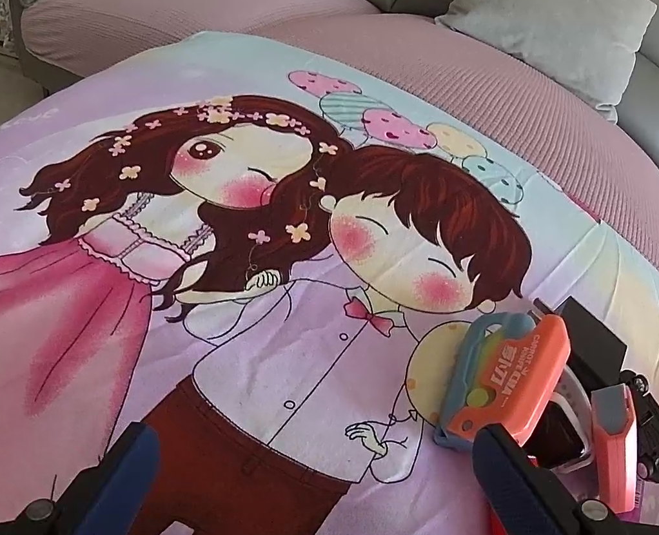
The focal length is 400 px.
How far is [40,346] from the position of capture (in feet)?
0.453

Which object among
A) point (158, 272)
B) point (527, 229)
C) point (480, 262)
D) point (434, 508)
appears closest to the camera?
point (434, 508)

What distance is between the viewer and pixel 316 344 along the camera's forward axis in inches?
6.97

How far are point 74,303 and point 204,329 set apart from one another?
0.214ft

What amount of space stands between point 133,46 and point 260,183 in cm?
55.5

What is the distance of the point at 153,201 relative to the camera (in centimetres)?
20.4

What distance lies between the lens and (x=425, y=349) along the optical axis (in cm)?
18.9

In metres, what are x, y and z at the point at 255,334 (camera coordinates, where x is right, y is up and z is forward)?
(-0.033, -0.030, 0.172)

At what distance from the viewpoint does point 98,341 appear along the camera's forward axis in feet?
0.487

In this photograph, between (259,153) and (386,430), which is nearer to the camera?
(386,430)

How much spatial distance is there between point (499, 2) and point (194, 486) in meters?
0.850

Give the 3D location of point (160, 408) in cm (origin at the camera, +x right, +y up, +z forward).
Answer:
(-6.7, -5.4, 13.9)

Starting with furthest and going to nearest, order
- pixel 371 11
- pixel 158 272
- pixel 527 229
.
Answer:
pixel 371 11
pixel 527 229
pixel 158 272

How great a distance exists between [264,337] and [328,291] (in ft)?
0.135

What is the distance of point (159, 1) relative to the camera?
1.811 feet

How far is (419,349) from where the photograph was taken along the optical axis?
0.619 ft

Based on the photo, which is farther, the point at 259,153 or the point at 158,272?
the point at 259,153

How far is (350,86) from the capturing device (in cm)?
34.3

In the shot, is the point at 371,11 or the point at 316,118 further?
the point at 371,11

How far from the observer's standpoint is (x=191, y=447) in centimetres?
13.3

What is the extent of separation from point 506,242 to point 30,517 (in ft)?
0.905

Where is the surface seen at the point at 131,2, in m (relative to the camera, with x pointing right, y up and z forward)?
(-0.359, 0.518, 0.559)

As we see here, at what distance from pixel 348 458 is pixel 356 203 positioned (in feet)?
0.474
